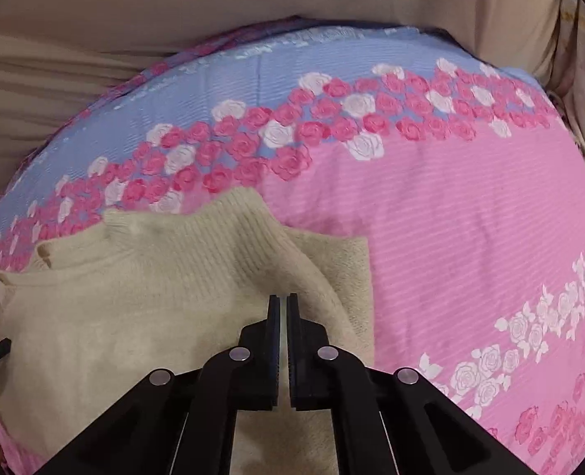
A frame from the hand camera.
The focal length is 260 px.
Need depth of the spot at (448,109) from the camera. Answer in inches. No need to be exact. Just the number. 9
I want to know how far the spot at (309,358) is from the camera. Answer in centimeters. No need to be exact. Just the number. 8
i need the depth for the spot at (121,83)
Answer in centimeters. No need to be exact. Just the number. 33
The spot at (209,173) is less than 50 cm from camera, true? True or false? True
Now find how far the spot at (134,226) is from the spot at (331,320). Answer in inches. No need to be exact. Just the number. 7
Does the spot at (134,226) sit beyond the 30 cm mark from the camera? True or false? False
